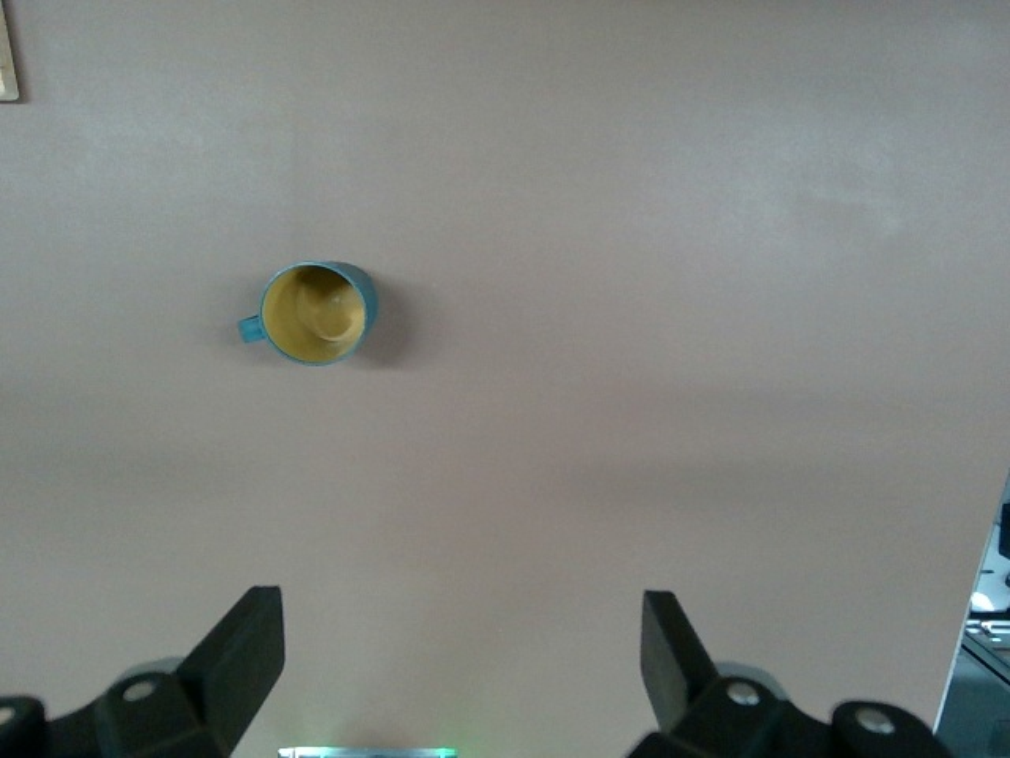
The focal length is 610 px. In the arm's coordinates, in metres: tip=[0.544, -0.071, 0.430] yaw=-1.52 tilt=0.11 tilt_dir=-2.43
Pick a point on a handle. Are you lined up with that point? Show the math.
Handle: at (250, 327)
Where the gripper would land: (463, 354)
Error right in the image ≈ -0.171 m
Error up in the image ≈ 0.039 m
Image right, in the arm's axes = (cos(yaw), sin(yaw)) = (cos(-1.52), sin(-1.52)) = (0.051, -0.999)
Image up, in the arm's axes = (-sin(yaw), cos(yaw)) = (0.999, 0.051)
Move = error right × image right + error up × image up = -0.171 × (0.051, -0.999) + 0.039 × (0.999, 0.051) = (0.030, 0.173) m
Goal = tip + move = (0.544, -0.071) + (0.030, 0.173) = (0.574, 0.102) m
Distance to move = √(0.030² + 0.173²) = 0.176 m
Lined up (within 0.02 m)? 0.176 ≥ 0.02, so no
